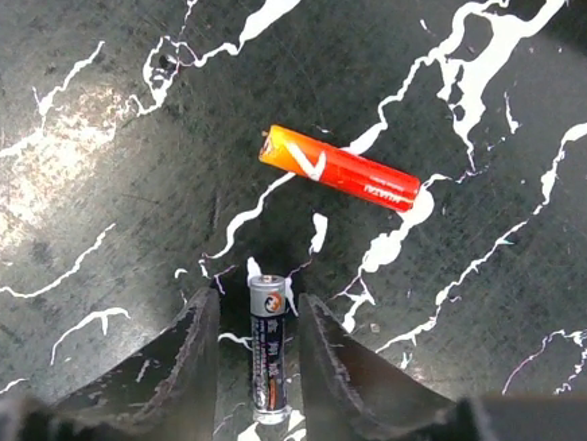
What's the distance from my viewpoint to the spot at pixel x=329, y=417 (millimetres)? It's 82 mm away.
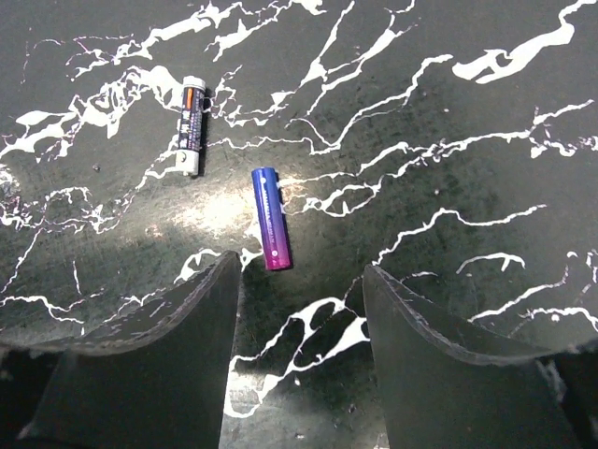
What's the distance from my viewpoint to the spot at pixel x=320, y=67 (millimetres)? It's 165 mm away.
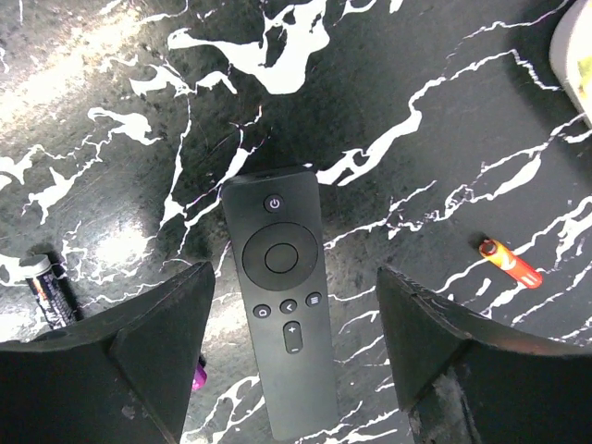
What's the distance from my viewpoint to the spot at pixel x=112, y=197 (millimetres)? It's 138 mm away.
